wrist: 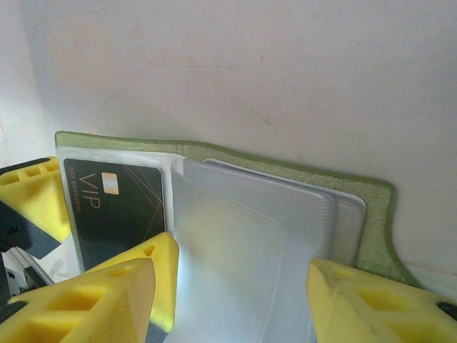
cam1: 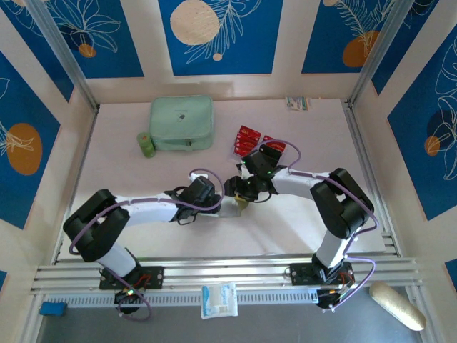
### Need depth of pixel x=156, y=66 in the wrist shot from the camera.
5.3in

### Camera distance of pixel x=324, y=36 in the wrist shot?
3.3in

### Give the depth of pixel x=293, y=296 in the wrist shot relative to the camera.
4.5in

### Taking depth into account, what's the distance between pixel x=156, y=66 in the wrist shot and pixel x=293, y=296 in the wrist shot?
4.7in

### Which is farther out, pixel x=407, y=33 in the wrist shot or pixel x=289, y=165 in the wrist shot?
pixel x=289, y=165 in the wrist shot

